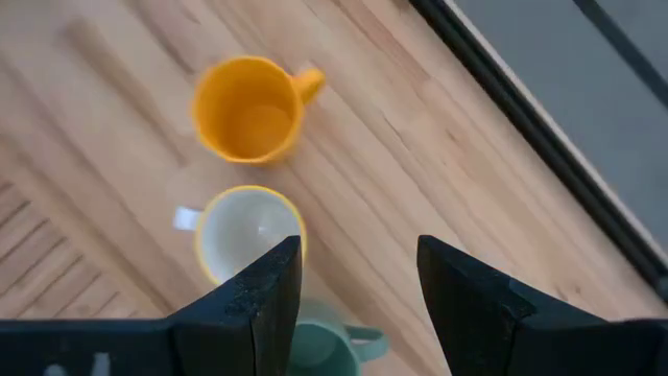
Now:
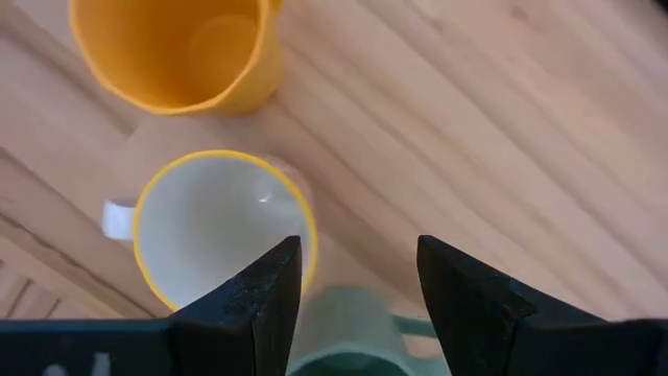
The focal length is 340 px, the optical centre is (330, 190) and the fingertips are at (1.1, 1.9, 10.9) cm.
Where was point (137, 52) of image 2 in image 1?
[217, 122]
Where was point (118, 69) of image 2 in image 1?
[208, 131]
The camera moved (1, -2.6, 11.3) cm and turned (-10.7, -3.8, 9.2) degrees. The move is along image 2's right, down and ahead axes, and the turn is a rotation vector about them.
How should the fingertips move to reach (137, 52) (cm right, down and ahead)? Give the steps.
Match in image 1: (217, 122)
Lens distortion: small
With the camera's turn undone = (217, 122) rotated by (10.7, 3.8, -9.2) degrees = (222, 73)
Disparity in x = 222 − 137 = 85 px
Pixels from centre = 222 − 330 = -108 px
Depth = (focal length × move right − pixels from centre × move ahead) / disparity = (340 × 1 − (-108) × 11.3) / 85 = (340 − (-1220.4)) / 85 = 1560.4 / 85 = 18.4 cm
Right of the camera ≈ -10.6 cm
Down from the camera ≈ -7.5 cm
Offset = (right, down, depth) − fingertips = (-10.6, -7.5, 18.4) − (1.1, 1.9, 10.9) = (-11.7, -9.4, 7.5) cm
Is that point where the fingertips would close? no
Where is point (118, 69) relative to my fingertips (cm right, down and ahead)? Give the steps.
Match in image 1: (208, 131)
Lens distortion: small
With the camera's turn undone = (208, 131) rotated by (10.7, 3.8, -9.2) degrees = (215, 84)
Disparity in x = 215 − 118 = 97 px
Pixels from centre = 215 − 330 = -115 px
Depth = (focal length × move right − pixels from centre × move ahead) / disparity = (340 × 1 − (-115) × 11.3) / 97 = (340 − (-1299.5)) / 97 = 1639.5 / 97 = 16.9 cm
Right of the camera ≈ -10.7 cm
Down from the camera ≈ -6.1 cm
Offset = (right, down, depth) − fingertips = (-10.7, -6.1, 16.9) − (1.1, 1.9, 10.9) = (-11.8, -8.0, 6.0) cm
Is that point where the fingertips would close? no
